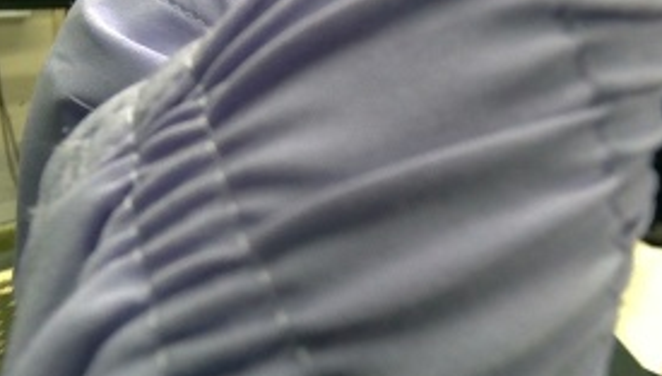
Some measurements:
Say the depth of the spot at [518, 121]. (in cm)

It's about 5.4 cm away.

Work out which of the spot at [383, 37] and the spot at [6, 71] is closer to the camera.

The nearer one is the spot at [383, 37].

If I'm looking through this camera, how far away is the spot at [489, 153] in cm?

Roughly 5.3 cm from the viewpoint.

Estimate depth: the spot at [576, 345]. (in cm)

Around 5.7 cm.

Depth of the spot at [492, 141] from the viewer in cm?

Depth: 5.3 cm.

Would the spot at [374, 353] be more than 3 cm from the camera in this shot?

Yes.

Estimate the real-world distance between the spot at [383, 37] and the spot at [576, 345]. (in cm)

Estimated: 3.8 cm.

